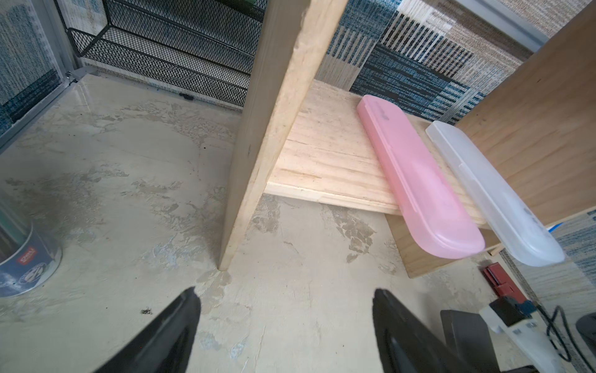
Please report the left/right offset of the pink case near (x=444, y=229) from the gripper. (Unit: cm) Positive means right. 13.8
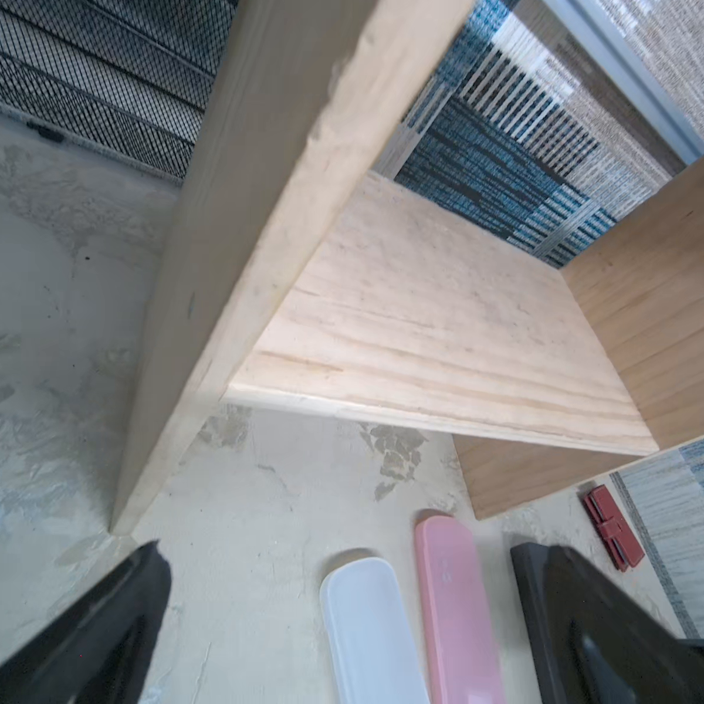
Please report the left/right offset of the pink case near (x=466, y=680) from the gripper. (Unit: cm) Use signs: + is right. 9.7
